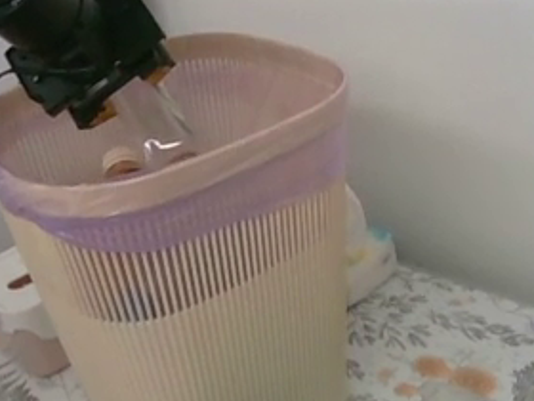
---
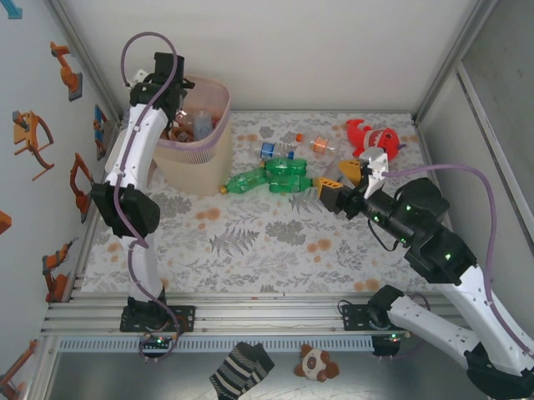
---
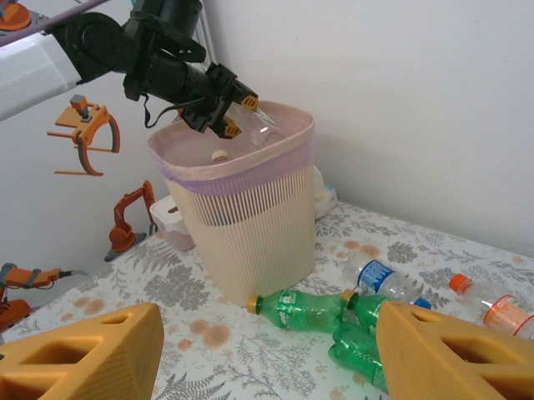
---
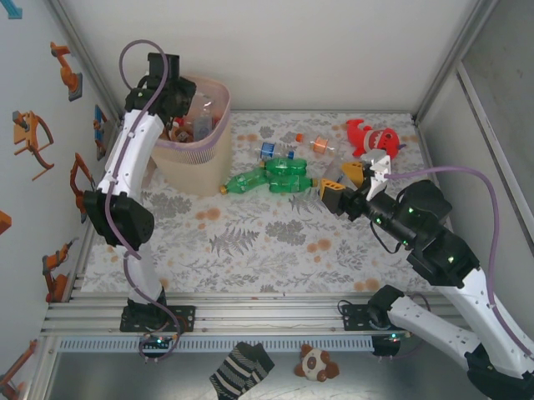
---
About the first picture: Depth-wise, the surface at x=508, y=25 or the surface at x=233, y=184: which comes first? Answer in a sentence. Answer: The surface at x=508, y=25 and the surface at x=233, y=184 differ in depth, and the closer of them is the surface at x=233, y=184.
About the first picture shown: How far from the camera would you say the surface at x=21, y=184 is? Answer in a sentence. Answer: The distance between the lens and the surface at x=21, y=184 is 44.1 cm.
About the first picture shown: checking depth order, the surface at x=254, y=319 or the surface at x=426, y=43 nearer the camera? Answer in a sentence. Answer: Of the two, the surface at x=254, y=319 and the surface at x=426, y=43, the one nearest the camera is the surface at x=254, y=319.
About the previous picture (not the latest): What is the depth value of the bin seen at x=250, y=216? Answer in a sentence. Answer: The distance between the lens and the bin seen at x=250, y=216 is 48.8 cm.
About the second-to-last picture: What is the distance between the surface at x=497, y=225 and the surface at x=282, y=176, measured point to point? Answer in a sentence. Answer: The segment joining the surface at x=497, y=225 and the surface at x=282, y=176 has a length of 47.6 cm.
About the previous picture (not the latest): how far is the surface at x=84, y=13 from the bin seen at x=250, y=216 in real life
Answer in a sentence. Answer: The actual distance between the bin seen at x=250, y=216 and the surface at x=84, y=13 is close to 31.1 cm.
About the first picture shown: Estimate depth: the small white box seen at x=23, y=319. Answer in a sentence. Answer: The distance between the lens and the small white box seen at x=23, y=319 is 70.9 cm.
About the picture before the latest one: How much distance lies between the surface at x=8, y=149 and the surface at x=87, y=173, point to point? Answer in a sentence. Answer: The surface at x=8, y=149 and the surface at x=87, y=173 are 15.7 cm apart.
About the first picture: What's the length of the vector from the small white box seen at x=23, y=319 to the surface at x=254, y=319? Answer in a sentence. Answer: The distance separating the small white box seen at x=23, y=319 and the surface at x=254, y=319 is roughly 30.3 cm.
